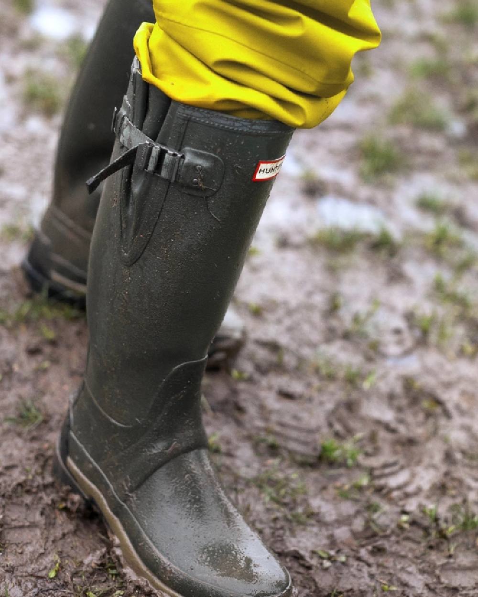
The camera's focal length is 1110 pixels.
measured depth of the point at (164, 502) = 102.9 cm.
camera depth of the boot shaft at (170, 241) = 95.6 cm.
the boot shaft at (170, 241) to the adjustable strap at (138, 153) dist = 7.9 cm.
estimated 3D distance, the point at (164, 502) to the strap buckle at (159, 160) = 31.9 cm.
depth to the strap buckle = 93.2 cm.
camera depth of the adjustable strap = 93.8 cm.
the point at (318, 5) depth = 86.9 cm.
